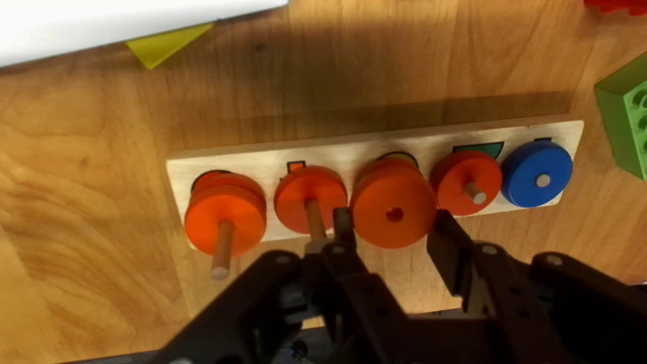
the white sheet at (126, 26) / the blue token at (520, 175) distance - 18.4 centimetres
distance from camera to the white sheet - 13.1 centimetres
the wooden holder at (247, 161)–the orange token at (387, 233) distance - 7.2 centimetres
width (the blue token at (520, 175)) - 3.6 centimetres
